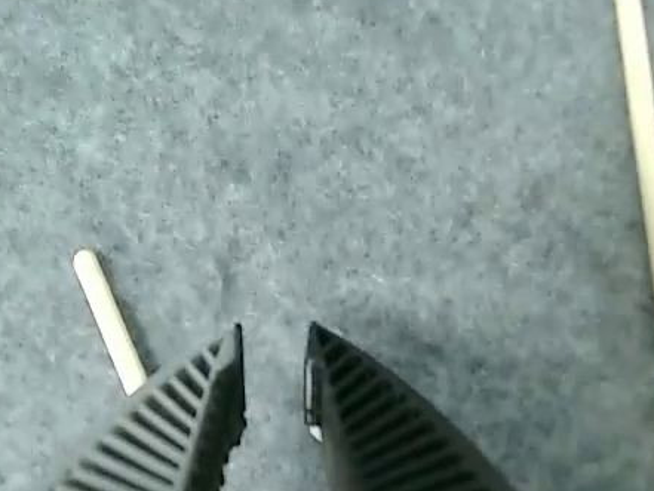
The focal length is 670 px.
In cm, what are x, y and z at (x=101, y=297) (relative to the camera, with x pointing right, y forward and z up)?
(-5.3, 15.7, -1.2)

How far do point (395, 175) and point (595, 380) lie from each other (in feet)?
0.218

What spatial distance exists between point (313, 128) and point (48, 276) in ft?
0.242

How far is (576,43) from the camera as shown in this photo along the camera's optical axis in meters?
0.171

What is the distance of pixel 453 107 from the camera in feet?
0.550

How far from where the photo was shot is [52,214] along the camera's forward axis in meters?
0.163

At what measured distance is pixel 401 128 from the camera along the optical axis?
0.547 ft

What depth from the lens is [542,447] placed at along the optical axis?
0.151m

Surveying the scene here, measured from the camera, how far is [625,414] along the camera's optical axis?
152mm

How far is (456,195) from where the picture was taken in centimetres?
16.3

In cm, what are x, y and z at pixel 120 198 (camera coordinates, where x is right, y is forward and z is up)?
(-5.0, 16.4, 1.2)

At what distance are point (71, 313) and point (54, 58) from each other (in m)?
0.066

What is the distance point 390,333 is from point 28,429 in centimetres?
8.7

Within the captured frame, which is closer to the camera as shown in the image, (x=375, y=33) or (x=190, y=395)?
(x=190, y=395)

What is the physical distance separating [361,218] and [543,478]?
7.2 centimetres

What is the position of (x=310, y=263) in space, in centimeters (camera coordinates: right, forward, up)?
(-0.4, 16.0, -0.4)

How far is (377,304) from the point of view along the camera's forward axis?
0.158 m

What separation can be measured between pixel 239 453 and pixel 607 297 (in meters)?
0.093

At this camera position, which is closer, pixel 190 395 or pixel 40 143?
pixel 190 395

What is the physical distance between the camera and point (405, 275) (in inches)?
6.26
